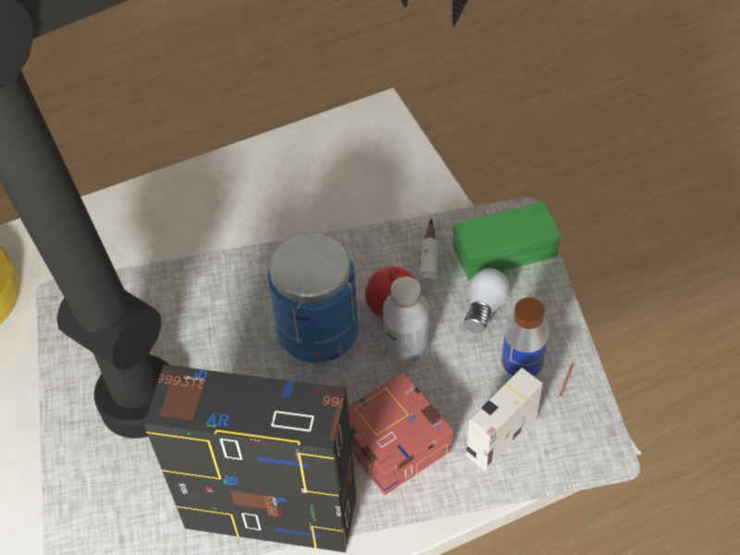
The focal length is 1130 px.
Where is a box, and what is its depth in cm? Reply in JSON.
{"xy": [503, 419], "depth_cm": 109.3}
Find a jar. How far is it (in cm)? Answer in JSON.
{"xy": [314, 297], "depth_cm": 113.0}
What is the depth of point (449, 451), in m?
1.156
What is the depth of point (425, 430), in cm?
112.2
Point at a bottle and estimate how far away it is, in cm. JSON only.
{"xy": [524, 339], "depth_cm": 113.7}
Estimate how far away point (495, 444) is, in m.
1.113
